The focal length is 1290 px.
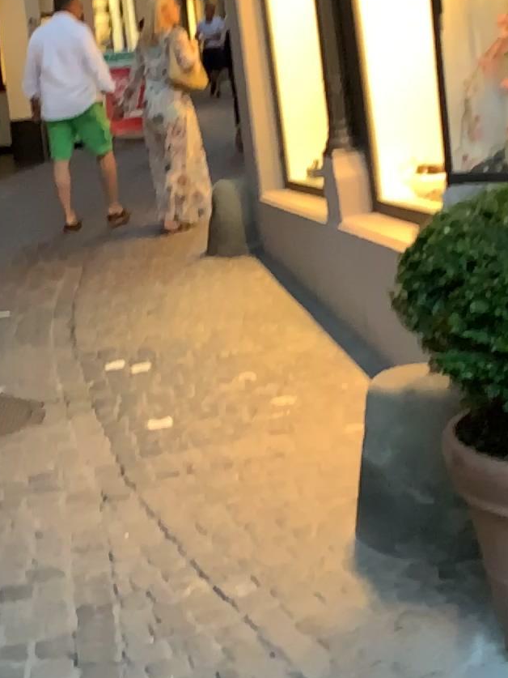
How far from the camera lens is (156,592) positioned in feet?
11.0

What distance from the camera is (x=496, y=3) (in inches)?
131

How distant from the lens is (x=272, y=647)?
2991mm

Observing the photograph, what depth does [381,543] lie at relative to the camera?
3.41 m

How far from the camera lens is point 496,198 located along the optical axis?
273cm

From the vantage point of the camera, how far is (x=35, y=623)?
10.5 feet

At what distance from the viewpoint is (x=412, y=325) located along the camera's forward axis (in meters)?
2.71

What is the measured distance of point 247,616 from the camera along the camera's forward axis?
316 cm
